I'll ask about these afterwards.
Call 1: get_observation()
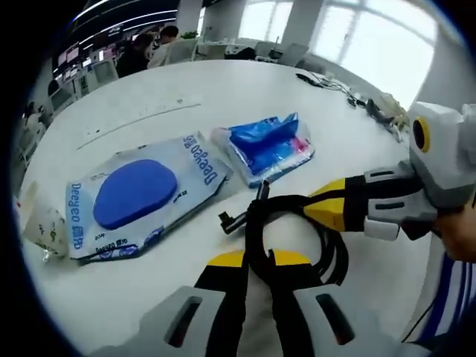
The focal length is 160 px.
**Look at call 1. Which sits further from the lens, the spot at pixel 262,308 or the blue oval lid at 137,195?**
the blue oval lid at 137,195

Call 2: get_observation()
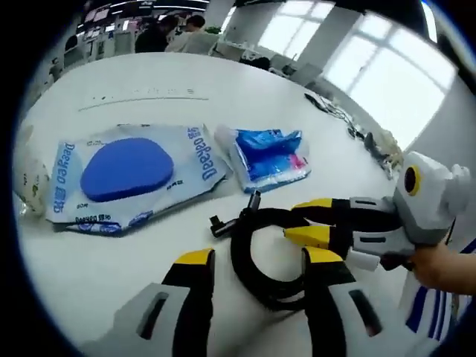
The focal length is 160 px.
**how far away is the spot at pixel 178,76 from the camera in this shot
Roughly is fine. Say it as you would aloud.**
three hundred eleven millimetres

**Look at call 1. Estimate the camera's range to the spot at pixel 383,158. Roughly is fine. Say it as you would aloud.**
three hundred eighteen millimetres

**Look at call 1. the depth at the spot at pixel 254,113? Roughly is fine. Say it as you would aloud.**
two hundred eighty-eight millimetres

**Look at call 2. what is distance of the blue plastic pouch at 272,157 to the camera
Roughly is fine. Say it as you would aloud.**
two hundred eighteen millimetres

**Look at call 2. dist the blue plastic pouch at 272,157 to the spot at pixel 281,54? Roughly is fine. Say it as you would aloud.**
three thousand five hundred ten millimetres

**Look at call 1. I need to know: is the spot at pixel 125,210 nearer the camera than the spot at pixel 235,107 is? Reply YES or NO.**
YES

